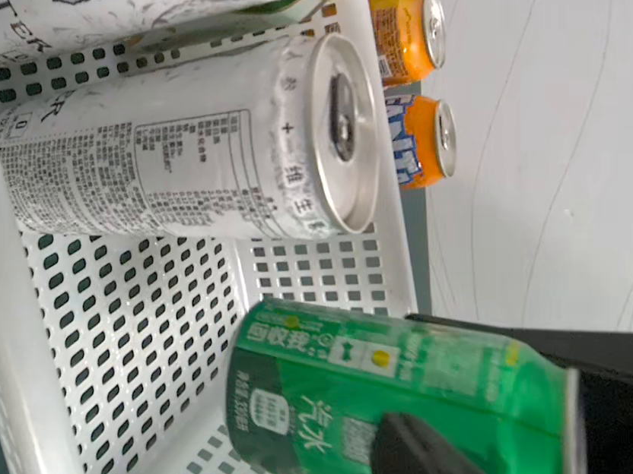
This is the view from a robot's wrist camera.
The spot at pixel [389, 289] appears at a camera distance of 13.2 in.
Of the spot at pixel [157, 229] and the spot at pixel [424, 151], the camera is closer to the spot at pixel [157, 229].
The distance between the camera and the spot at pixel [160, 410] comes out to 11.5 in.
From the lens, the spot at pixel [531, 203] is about 32.7 in away.
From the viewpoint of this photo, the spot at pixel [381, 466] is 4.5 in away.
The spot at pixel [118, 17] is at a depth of 5.4 in.
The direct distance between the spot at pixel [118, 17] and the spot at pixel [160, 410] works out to 8.6 in.
